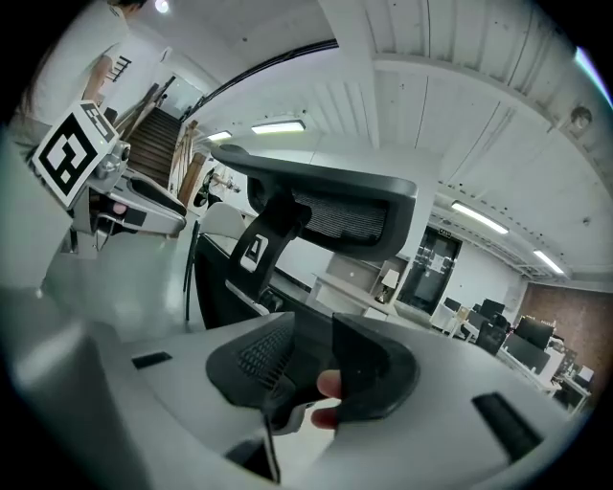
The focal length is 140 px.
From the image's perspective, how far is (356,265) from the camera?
1.782 meters

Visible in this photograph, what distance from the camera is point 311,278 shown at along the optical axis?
2.012 meters

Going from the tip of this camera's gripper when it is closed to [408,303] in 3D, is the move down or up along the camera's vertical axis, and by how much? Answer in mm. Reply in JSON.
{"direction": "down", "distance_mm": 1748}

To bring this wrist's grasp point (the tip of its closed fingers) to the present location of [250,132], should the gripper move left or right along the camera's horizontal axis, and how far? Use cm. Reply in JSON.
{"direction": "left", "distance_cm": 139.9}

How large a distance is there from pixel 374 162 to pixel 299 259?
5.928ft

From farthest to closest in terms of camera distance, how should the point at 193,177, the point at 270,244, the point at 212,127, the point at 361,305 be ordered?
1. the point at 212,127
2. the point at 193,177
3. the point at 361,305
4. the point at 270,244

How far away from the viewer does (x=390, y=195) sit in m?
0.098

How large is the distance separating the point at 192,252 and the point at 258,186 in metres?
0.859

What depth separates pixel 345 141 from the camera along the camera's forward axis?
2020 millimetres

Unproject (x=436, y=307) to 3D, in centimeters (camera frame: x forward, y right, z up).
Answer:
(319.1, 369.5, -183.8)

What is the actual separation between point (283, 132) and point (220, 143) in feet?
8.435

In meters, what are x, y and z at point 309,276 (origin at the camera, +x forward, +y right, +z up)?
(2.030, 0.017, -0.452)

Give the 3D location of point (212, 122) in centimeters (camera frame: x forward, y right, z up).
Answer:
(268.2, -250.9, 316.4)

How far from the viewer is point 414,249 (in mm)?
1527

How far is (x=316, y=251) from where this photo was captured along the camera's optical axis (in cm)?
202.4

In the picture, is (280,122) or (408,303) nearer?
(280,122)

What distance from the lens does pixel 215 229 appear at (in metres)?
1.004

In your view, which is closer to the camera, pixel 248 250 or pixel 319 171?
pixel 319 171

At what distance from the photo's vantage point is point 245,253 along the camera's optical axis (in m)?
0.179

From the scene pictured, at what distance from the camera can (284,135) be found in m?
2.543

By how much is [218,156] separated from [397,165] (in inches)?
89.39

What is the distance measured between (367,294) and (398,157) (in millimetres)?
1917

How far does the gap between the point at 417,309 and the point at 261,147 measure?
597.7cm

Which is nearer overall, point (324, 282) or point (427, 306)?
point (324, 282)

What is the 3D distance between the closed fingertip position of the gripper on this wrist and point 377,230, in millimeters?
156

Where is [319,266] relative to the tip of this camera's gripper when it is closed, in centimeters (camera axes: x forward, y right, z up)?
(187.8, 15.6, -25.4)

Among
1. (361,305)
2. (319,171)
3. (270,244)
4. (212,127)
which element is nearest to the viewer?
(319,171)
